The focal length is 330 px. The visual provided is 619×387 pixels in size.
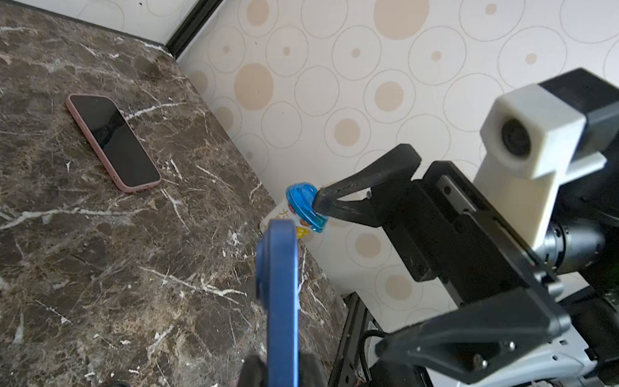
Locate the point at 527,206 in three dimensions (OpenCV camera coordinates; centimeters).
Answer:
(11.5, 0.6, 19.0)

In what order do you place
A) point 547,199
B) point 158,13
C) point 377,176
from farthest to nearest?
point 158,13 > point 377,176 > point 547,199

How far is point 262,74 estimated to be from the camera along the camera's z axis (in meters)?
0.768

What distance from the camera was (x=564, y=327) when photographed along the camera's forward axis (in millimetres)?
170

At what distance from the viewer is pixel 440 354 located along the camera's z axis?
18.6cm

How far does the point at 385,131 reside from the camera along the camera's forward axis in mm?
722

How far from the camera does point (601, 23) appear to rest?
594 millimetres

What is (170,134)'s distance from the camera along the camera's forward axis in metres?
0.561

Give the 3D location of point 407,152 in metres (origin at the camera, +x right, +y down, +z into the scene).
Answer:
(0.067, -0.027, 0.240)

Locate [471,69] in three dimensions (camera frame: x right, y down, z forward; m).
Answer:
(0.304, -0.222, 0.658)

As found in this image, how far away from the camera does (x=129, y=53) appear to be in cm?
59.7

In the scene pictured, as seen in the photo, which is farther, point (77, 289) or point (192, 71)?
point (192, 71)

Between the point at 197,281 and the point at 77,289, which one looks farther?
the point at 197,281

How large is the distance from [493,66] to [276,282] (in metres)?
0.706

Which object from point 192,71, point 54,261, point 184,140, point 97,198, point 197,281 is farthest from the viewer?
point 192,71

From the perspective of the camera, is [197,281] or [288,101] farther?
[288,101]

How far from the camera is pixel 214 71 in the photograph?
0.800 meters

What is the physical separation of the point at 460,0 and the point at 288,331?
2.379 ft

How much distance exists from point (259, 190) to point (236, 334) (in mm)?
326

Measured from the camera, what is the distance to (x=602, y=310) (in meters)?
0.458

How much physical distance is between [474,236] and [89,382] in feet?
1.046

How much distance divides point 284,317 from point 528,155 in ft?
0.469

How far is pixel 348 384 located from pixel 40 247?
0.482m
